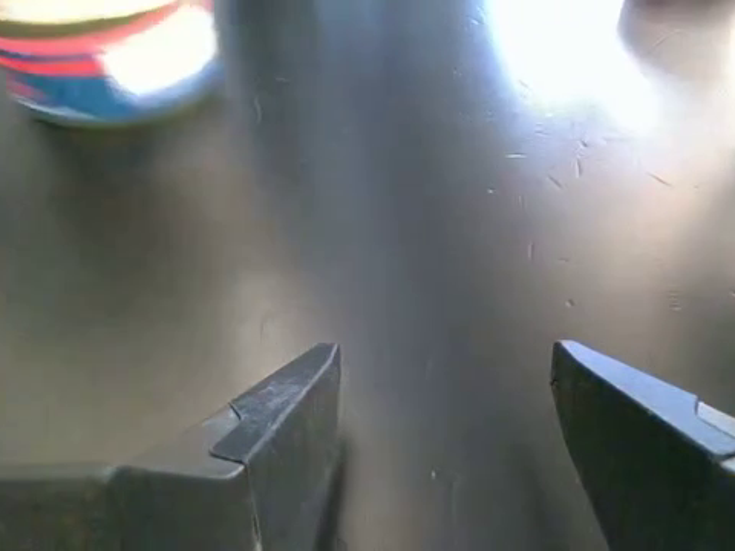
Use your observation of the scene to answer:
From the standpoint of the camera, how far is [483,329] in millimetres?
142

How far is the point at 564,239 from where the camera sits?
0.542ft

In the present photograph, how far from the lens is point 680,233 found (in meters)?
0.166

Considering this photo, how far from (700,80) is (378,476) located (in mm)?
248

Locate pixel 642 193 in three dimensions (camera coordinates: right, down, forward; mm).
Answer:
(103, -31, 179)

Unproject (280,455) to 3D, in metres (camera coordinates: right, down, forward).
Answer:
(-0.012, 0.024, 0.069)

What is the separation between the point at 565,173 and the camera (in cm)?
18.7

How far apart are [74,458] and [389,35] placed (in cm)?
23.5

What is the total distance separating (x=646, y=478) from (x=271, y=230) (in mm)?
131

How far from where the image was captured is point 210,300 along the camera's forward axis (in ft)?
0.493

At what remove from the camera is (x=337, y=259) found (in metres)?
0.160

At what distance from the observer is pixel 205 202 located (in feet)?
0.585

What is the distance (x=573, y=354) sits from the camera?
0.094 meters

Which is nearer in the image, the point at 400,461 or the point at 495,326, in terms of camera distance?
the point at 400,461

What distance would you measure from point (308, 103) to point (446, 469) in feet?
0.542

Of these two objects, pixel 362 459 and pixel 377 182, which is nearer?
pixel 362 459

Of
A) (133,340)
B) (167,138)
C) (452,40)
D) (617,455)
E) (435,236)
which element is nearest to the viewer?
(617,455)

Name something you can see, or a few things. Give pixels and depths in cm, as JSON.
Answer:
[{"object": "tin", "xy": [91, 55], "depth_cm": 18.6}]
